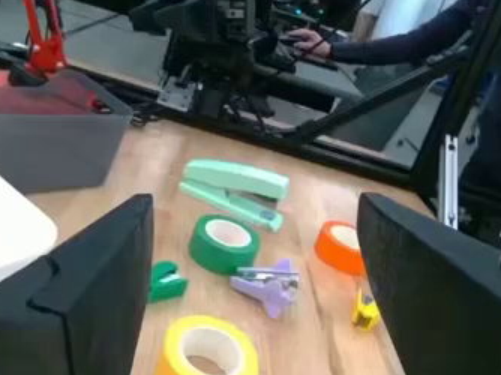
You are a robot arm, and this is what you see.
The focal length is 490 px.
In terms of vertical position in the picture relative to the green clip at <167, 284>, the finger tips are further up.
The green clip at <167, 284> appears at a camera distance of 36.5 centimeters.
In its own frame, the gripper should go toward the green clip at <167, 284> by 4.3 centimeters left and 18.2 centimeters down.
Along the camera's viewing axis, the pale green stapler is 52.1 centimeters out.
